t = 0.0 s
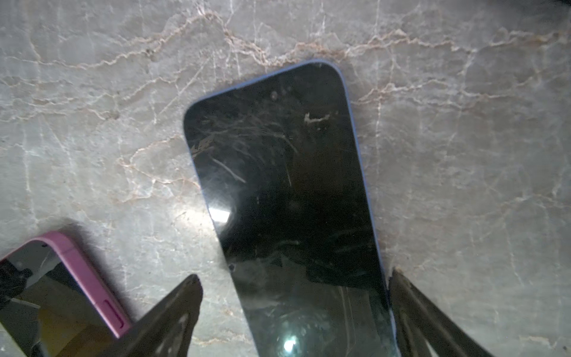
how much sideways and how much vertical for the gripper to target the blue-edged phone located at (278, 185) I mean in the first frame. 5 mm to the left, 42 mm up
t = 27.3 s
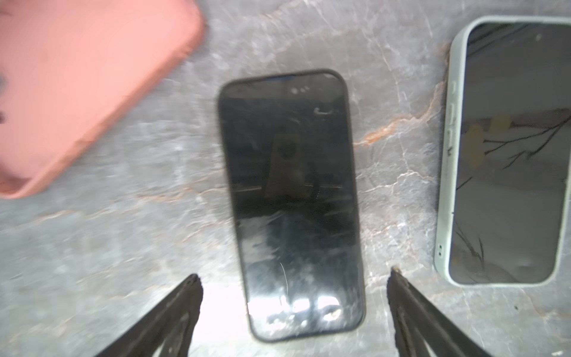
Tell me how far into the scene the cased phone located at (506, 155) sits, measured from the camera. 120 mm
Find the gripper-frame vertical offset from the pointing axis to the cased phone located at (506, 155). 41 mm up
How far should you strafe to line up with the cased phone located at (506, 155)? 129 mm to the right
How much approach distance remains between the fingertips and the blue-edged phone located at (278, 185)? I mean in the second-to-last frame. 16 mm
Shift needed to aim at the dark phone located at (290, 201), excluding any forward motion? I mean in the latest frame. 0 mm to the left, 19 mm up
